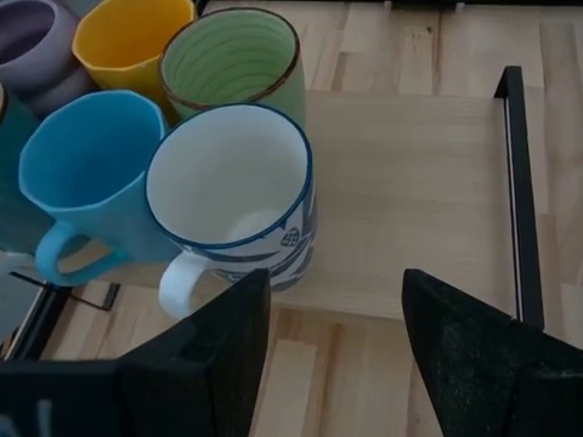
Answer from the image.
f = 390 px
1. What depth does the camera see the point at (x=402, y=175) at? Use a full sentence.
Judging by eye, the point at (x=402, y=175) is 0.298 m from the camera.
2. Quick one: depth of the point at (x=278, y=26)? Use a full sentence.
The point at (x=278, y=26) sits 0.246 m from the camera.
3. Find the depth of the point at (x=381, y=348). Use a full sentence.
The point at (x=381, y=348) is at a depth of 0.381 m.
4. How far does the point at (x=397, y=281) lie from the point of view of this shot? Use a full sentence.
The point at (x=397, y=281) sits 0.260 m from the camera.
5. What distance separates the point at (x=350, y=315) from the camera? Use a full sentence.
Along the camera's viewing axis, the point at (x=350, y=315) is 0.257 m out.
